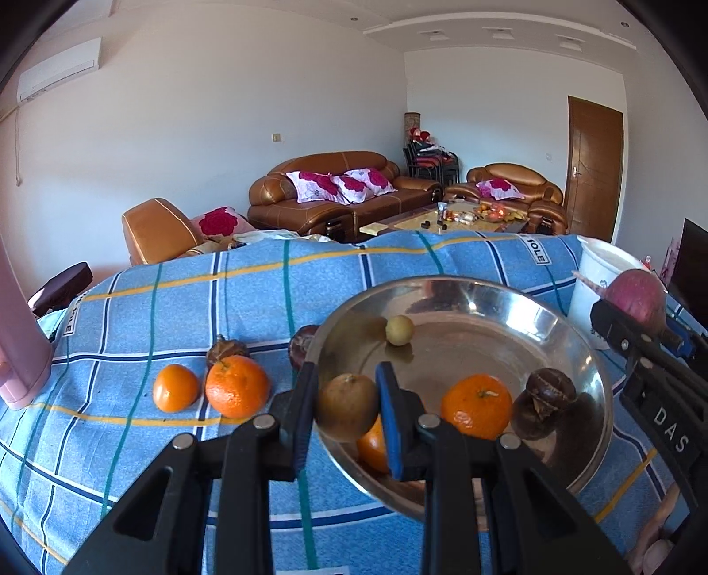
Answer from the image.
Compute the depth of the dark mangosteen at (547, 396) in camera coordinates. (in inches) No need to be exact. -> 6 in
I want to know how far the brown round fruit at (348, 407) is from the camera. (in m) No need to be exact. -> 0.10 m
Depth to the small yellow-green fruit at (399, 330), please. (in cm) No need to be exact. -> 23 cm
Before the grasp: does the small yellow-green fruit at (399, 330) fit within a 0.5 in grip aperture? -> No
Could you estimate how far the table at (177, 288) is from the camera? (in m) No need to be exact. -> 0.25 m
